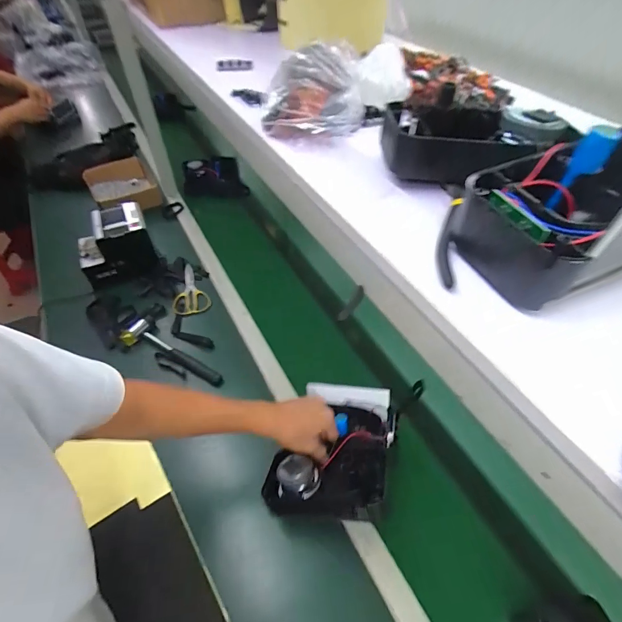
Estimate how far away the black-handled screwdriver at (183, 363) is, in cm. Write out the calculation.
Edges: (142, 337), (223, 383)
Real size parallel to the image plane: about 20.7 cm
Size in pixels = sqrt((223 - 142)^2 + (383 - 337)^2) = 93 px
Focal length: about 360 px
Depth = focal length * real size / size in pixels = 360 * 20.7 / 93 = 80.1 cm
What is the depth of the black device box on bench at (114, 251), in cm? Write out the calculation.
Edges: (79, 264), (152, 242)
Real size parallel to the image plane: about 19.8 cm
Size in pixels = sqrt((152 - 79)^2 + (264 - 242)^2) = 76 px
Depth = focal length * real size / size in pixels = 360 * 19.8 / 76 = 93.8 cm
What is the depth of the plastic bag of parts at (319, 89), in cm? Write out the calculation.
Edges: (263, 105), (364, 106)
Real size parallel to the image plane: about 11.1 cm
Size in pixels = sqrt((364 - 263)^2 + (106 - 105)^2) = 101 px
Depth = focal length * real size / size in pixels = 360 * 11.1 / 101 = 39.6 cm
